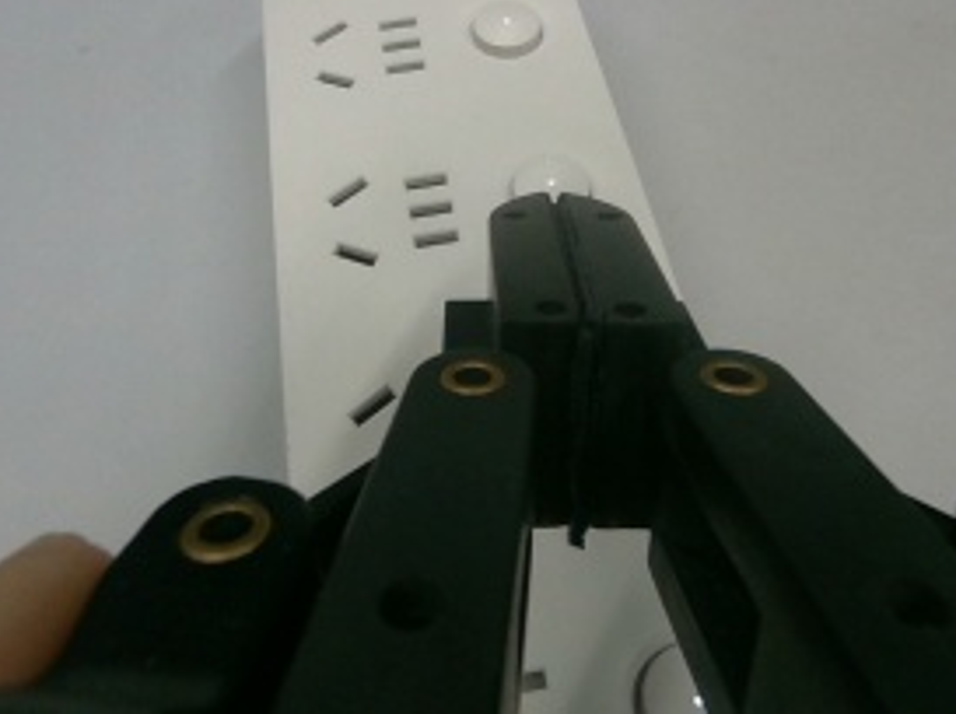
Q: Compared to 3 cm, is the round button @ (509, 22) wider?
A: No.
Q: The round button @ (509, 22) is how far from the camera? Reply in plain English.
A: Around 16 cm.
